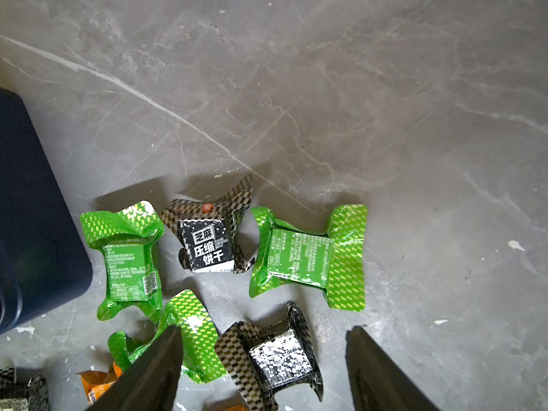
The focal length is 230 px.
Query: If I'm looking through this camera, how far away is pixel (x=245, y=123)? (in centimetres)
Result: 17.5 centimetres
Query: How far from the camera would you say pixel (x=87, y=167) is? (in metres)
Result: 0.187 metres
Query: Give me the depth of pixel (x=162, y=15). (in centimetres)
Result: 17.7 centimetres
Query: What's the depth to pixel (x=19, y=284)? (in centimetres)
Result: 13.7 centimetres
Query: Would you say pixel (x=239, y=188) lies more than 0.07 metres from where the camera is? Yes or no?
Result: yes
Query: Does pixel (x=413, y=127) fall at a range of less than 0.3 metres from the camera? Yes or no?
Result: yes
